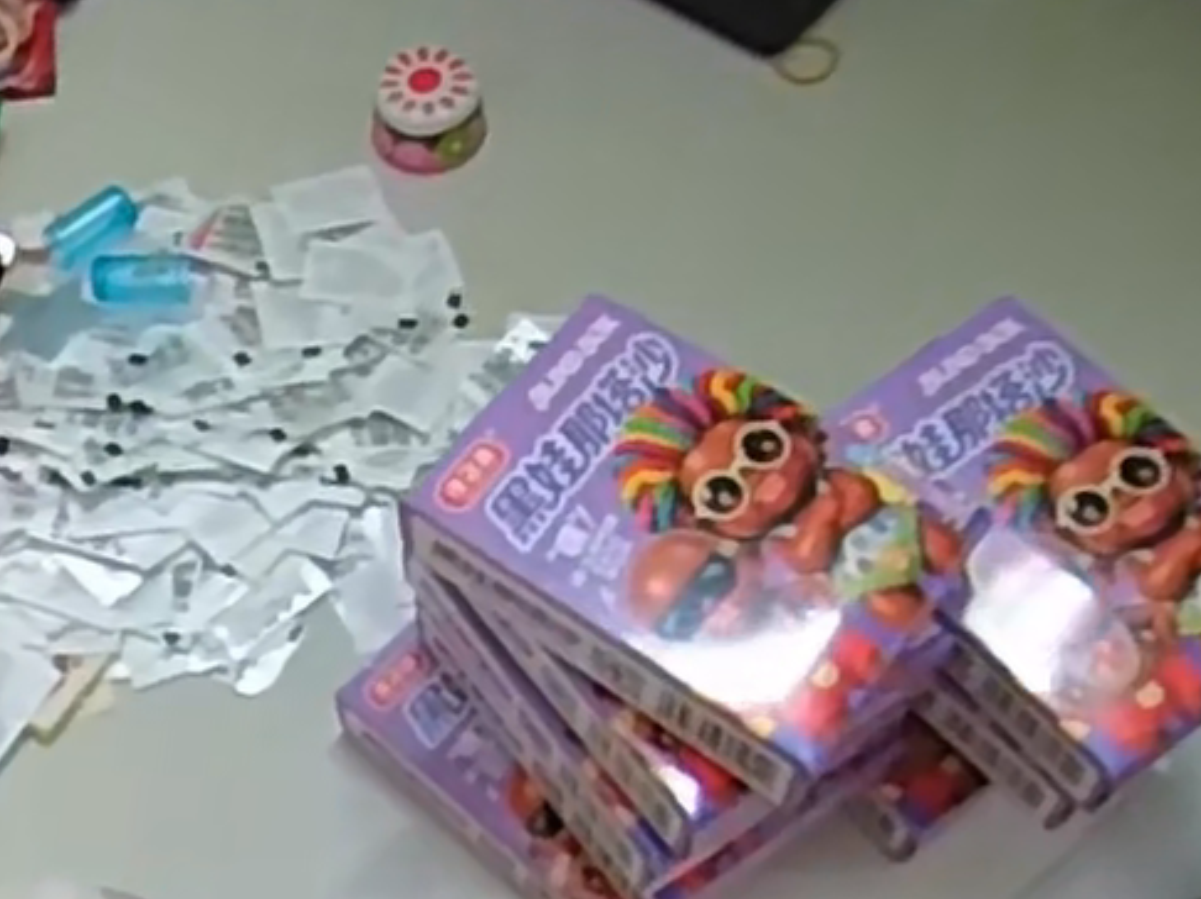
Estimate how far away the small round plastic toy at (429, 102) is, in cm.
52.0
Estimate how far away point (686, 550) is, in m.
0.32
